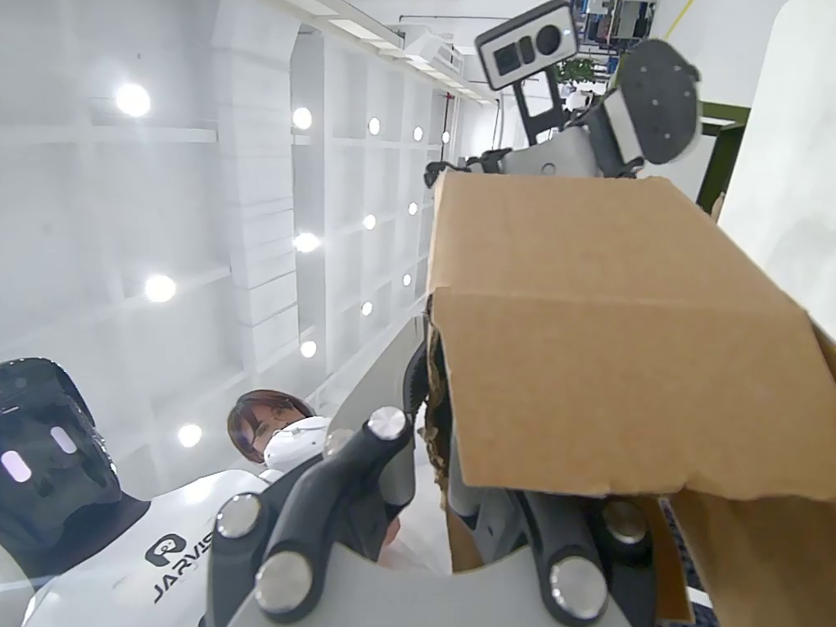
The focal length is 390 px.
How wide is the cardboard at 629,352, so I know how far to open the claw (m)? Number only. 0.076
